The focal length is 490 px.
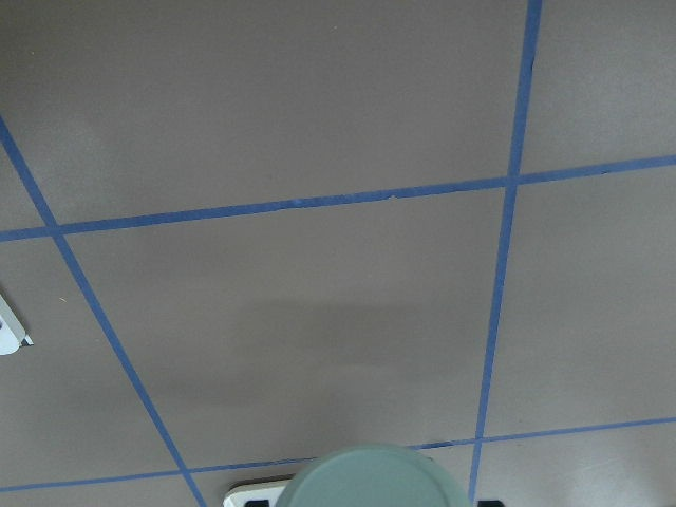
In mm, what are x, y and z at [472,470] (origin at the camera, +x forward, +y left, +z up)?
(693, -190, -305)

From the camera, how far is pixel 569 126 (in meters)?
0.39

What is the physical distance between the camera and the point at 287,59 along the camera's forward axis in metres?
0.35

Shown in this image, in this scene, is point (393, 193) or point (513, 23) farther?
point (393, 193)

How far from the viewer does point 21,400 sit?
0.56m

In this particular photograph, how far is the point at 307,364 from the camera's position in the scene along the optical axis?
0.55 m

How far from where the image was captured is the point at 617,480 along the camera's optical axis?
731mm

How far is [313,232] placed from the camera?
442mm

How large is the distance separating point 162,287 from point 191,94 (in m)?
0.19

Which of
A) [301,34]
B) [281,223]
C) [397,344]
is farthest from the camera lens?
[397,344]

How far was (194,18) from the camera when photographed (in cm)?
33.4

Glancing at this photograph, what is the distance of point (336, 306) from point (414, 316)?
0.273ft

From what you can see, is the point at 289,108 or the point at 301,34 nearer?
the point at 301,34

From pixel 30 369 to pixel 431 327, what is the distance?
435mm

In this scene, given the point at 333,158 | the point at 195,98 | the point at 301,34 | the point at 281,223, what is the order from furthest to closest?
the point at 281,223 → the point at 333,158 → the point at 195,98 → the point at 301,34

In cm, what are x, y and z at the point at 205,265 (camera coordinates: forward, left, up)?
(45.8, 12.4, -0.9)

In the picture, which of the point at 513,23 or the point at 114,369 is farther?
the point at 114,369

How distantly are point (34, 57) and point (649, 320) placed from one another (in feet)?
2.03

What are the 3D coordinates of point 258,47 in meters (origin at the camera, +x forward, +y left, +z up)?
(0.347, 0.056, 0.148)

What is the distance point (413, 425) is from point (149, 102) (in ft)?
1.57

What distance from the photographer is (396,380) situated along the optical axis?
569 millimetres

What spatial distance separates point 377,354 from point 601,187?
0.904ft

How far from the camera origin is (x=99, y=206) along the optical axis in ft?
1.36
